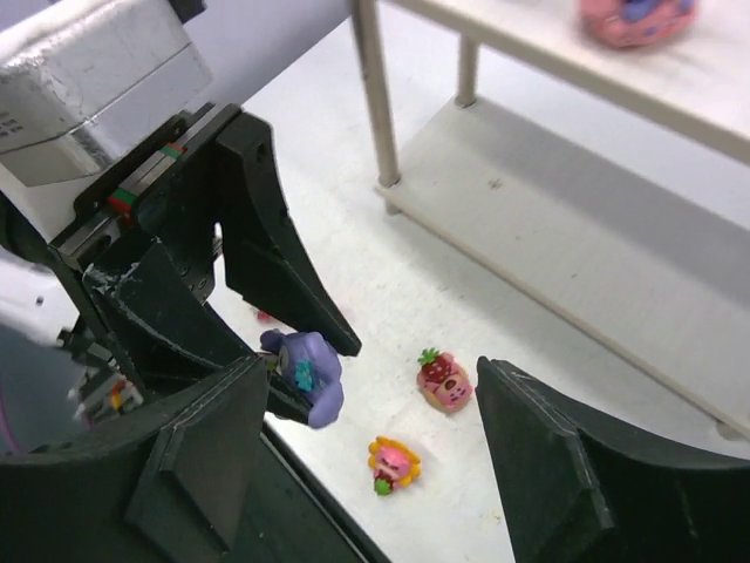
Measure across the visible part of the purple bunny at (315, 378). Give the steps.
True span ~ 4.3 cm
Edge pixels: (289, 334), (338, 415)
Span in the image = sqrt((338 - 289)**2 + (415 - 334)**2) = 95 px
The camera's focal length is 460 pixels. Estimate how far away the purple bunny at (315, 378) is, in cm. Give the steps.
Depth = focal length * true span / span in the image = 460 * 4.3 / 95 = 20.8 cm
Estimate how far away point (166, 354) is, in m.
0.18
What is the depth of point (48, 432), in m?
0.57
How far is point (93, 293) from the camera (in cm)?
12.9
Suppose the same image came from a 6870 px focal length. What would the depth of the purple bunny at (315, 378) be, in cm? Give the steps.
Depth = focal length * true span / span in the image = 6870 * 4.3 / 95 = 311.0 cm
